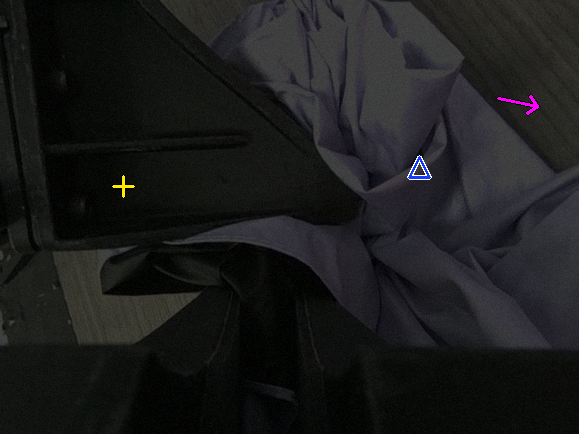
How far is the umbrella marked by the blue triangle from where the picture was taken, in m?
0.120 meters
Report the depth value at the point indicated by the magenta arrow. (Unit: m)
0.128 meters
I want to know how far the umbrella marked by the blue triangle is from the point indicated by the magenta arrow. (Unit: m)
0.041 meters
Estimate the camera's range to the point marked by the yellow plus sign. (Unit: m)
0.110 meters
